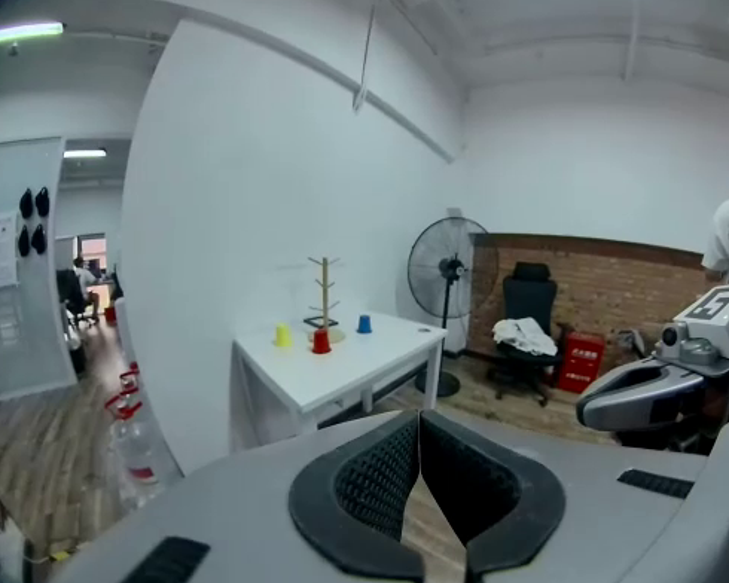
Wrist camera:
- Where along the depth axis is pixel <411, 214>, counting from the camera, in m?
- It's 1.714 m away.
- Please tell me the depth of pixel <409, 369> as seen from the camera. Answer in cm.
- The depth is 198.4 cm.
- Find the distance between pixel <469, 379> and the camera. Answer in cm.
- Looks like 190.8 cm.
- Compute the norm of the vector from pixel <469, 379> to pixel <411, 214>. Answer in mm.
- Close to 1614 mm.
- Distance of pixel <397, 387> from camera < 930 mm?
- no
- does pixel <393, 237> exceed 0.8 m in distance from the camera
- yes
